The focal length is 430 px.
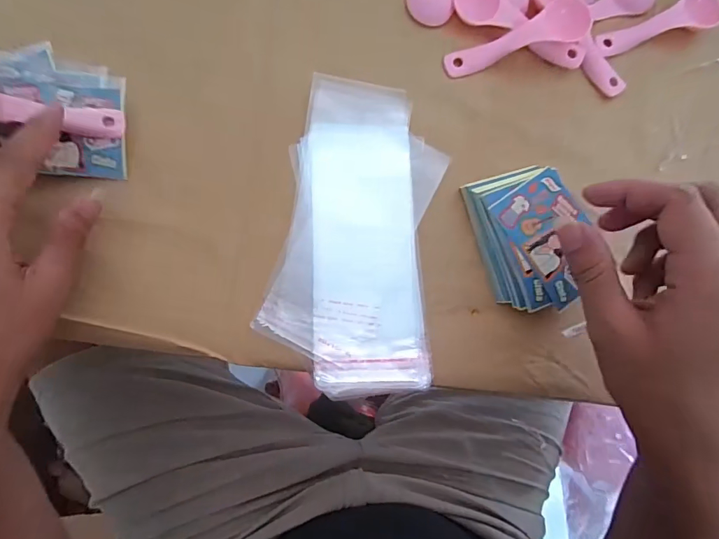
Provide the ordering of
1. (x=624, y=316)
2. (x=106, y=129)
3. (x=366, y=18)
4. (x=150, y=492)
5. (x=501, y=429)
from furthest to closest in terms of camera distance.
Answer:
1. (x=501, y=429)
2. (x=150, y=492)
3. (x=366, y=18)
4. (x=106, y=129)
5. (x=624, y=316)

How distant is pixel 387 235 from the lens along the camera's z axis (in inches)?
12.29

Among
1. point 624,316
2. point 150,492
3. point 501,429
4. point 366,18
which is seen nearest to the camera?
point 624,316

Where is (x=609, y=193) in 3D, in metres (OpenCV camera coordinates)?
(0.142, -0.042, 0.254)

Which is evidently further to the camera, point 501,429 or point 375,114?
point 501,429

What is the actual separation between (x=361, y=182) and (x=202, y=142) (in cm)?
11.9

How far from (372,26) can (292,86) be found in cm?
8.1

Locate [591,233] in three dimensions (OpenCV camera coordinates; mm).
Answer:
(129, -19, 248)

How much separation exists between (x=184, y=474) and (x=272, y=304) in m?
0.24

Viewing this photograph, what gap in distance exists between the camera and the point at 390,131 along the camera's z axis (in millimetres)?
327

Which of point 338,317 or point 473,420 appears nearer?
point 338,317

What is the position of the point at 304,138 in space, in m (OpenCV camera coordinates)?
(-0.040, -0.094, 0.318)

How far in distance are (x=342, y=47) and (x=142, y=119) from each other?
6.27 inches

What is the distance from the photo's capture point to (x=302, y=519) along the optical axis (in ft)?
1.27

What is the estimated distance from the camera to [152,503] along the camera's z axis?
1.290 ft

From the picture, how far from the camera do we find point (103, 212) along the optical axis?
0.923 ft

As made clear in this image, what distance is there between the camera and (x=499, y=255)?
0.31 m

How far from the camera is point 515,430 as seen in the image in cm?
49.9

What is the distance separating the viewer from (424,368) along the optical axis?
0.964 ft

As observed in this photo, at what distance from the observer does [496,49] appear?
355 millimetres

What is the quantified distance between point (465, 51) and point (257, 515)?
1.489ft

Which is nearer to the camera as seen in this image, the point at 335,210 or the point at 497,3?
the point at 335,210

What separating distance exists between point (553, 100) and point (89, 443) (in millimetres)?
522
